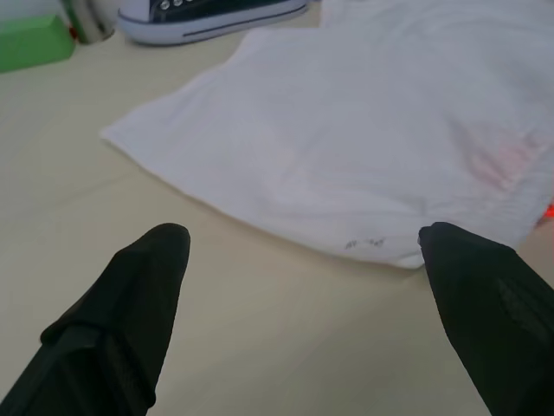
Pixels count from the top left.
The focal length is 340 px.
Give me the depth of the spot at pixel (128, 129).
35.6 cm
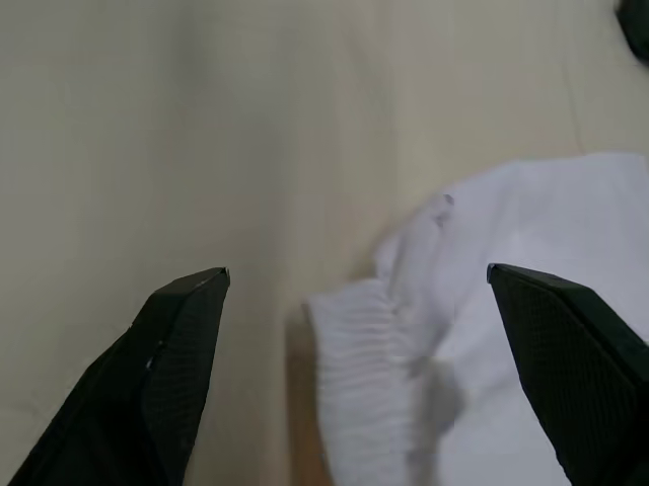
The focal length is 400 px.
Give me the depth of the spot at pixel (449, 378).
11.2 cm
